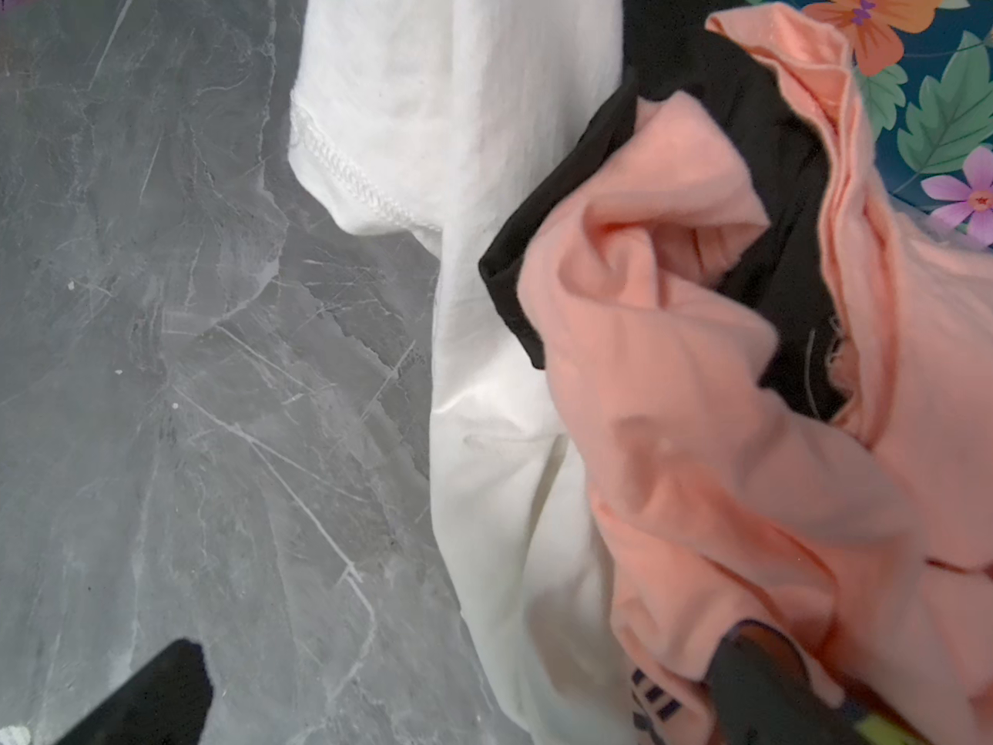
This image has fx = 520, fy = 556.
The distance from the fingertips to the cloth seen at x=457, y=75 is 125mm.
